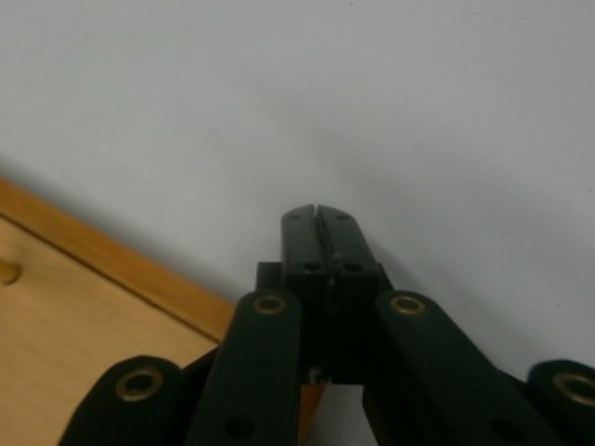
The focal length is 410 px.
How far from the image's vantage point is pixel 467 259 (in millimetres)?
124

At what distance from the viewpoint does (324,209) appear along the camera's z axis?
98mm

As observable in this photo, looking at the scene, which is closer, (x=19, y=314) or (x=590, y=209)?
(x=19, y=314)

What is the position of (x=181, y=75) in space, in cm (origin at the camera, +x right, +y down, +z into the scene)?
(-4.7, -5.9, 15.9)

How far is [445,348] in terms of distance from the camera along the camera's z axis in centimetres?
6.1

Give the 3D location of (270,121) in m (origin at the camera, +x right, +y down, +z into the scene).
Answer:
(-0.010, -0.037, 0.148)

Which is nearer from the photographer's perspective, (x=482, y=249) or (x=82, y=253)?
(x=82, y=253)

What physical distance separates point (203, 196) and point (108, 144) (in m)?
0.04

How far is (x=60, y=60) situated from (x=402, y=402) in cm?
18.3

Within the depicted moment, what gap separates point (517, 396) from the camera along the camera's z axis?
5.2 centimetres

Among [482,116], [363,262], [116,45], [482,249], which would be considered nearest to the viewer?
[363,262]

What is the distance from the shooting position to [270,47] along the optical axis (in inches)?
6.44

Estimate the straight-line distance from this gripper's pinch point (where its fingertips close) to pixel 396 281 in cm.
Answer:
3.0

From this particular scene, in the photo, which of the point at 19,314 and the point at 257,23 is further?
the point at 257,23

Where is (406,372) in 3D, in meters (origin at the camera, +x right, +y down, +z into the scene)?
(0.015, 0.021, 0.058)

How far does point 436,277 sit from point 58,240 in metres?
0.10

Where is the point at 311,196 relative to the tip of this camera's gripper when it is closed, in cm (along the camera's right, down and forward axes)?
(0.2, -1.5, 2.2)

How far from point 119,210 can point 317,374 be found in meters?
0.09

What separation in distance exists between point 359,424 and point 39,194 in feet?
0.42

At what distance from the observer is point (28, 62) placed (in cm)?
16.5

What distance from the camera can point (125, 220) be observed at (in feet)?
0.43

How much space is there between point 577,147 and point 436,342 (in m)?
0.11

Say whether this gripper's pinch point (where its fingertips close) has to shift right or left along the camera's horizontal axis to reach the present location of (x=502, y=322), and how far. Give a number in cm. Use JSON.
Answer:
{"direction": "right", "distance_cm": 5.5}

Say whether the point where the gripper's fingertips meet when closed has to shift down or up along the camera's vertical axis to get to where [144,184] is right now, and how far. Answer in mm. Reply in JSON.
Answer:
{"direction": "up", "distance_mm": 20}

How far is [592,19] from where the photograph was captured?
0.16m

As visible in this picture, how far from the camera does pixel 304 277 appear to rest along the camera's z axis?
0.248 ft

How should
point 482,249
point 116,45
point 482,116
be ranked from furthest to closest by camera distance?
point 116,45, point 482,116, point 482,249
